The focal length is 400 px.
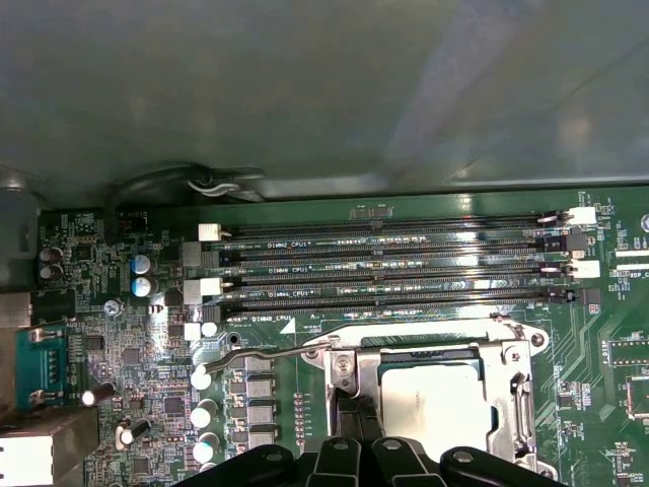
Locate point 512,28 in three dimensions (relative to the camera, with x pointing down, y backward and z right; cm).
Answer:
(-3.2, -5.8, 2.7)

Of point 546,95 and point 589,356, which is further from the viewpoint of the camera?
point 589,356

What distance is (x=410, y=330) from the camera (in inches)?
6.54

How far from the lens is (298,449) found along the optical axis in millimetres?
165

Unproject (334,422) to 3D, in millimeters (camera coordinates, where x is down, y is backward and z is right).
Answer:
(71, -162, 4)

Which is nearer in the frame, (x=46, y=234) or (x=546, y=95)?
(x=546, y=95)

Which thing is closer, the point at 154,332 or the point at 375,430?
the point at 375,430

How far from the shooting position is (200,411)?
15.8cm

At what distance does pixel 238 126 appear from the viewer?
9.6 centimetres

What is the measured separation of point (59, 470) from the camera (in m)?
0.141

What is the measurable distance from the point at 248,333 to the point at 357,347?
0.149ft

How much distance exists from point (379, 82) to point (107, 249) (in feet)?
0.465

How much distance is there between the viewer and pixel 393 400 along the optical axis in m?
0.158

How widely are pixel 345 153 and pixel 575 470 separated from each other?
0.531 ft

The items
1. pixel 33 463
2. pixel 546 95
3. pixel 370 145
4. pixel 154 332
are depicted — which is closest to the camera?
pixel 546 95

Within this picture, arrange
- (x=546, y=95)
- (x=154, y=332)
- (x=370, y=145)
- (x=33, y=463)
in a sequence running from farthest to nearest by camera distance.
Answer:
(x=154, y=332), (x=33, y=463), (x=370, y=145), (x=546, y=95)

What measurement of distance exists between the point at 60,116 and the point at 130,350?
0.112 metres

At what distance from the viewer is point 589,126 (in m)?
0.099

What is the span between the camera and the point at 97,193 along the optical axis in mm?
147

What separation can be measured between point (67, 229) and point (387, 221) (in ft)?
0.446

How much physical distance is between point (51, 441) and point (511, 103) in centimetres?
17.4

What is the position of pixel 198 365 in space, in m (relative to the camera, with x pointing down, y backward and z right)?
(0.049, -0.166, -0.053)

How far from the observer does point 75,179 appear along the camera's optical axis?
0.127 meters
